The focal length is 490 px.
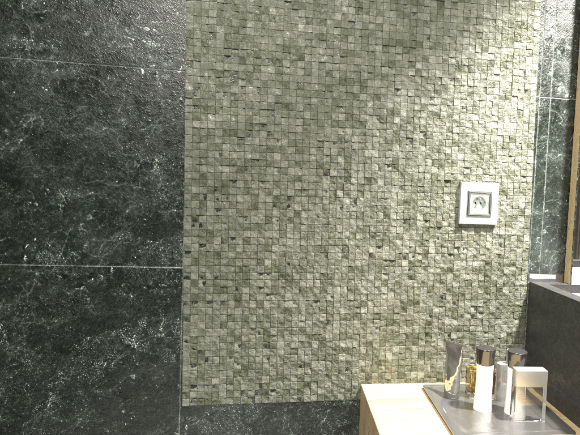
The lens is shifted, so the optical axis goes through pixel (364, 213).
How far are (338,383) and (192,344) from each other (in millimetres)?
443

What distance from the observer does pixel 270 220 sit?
1.43 m

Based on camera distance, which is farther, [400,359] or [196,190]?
[400,359]

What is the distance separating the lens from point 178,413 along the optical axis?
56.2 inches

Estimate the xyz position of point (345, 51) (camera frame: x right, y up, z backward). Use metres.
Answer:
(-0.05, 0.47, -1.44)

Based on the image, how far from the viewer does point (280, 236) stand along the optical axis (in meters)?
1.44

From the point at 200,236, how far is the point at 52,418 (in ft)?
2.12

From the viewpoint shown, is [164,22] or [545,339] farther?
[545,339]

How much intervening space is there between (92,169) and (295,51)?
0.65m

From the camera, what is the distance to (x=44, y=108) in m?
1.33

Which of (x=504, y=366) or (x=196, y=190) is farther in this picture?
(x=504, y=366)

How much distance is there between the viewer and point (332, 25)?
56.1 inches

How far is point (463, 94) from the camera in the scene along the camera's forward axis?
4.92 feet

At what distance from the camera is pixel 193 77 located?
1377 millimetres

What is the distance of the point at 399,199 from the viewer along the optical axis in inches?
58.5

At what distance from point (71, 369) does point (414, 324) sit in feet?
3.22

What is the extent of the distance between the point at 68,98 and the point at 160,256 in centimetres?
49

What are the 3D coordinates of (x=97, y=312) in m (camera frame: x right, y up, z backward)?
(-0.74, -0.27, -1.38)

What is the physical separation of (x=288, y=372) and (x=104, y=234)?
651 millimetres

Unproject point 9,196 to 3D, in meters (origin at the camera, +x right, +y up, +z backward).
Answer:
(-0.95, 0.05, -1.33)

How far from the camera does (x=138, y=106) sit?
1361mm
